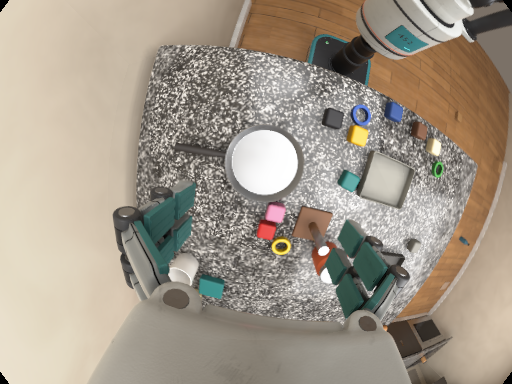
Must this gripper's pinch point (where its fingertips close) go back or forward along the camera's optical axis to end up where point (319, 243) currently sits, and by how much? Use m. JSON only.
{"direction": "forward", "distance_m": 0.274}

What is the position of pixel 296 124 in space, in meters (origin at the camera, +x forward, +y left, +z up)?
(0.455, -0.104, 0.173)

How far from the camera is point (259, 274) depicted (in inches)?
24.00

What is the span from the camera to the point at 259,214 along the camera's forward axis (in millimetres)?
538

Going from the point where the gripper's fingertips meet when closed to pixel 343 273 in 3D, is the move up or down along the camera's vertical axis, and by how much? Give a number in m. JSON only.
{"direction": "down", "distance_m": 0.033}

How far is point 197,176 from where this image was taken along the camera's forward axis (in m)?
0.51

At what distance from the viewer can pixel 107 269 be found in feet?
1.54

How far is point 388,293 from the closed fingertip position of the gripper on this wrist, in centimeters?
10.0

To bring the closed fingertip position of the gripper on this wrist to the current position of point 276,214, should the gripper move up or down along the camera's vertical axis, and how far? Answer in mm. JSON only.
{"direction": "down", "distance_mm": 30}

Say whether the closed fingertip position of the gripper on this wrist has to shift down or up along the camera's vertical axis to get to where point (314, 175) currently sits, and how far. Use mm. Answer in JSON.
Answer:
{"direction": "up", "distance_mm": 74}

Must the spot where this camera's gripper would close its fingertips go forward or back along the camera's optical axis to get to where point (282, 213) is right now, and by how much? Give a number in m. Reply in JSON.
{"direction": "forward", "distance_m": 0.346}

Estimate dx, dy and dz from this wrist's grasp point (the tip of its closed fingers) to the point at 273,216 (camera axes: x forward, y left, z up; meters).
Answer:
(0.350, -0.038, -0.036)

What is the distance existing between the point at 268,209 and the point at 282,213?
39mm

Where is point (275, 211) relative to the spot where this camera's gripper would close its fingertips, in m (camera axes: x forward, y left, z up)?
(0.345, -0.043, -0.022)

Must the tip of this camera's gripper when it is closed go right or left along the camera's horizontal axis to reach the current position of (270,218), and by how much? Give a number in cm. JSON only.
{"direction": "right", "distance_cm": 3.0}

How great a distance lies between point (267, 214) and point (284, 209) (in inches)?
1.85

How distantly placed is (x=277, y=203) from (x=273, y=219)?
0.04m

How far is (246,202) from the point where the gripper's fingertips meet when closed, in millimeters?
385

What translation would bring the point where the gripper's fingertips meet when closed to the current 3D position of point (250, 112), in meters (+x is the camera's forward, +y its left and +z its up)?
(0.307, 0.022, 0.232)

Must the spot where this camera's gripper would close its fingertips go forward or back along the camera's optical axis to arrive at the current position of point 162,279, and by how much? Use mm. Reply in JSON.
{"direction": "back", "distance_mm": 91}
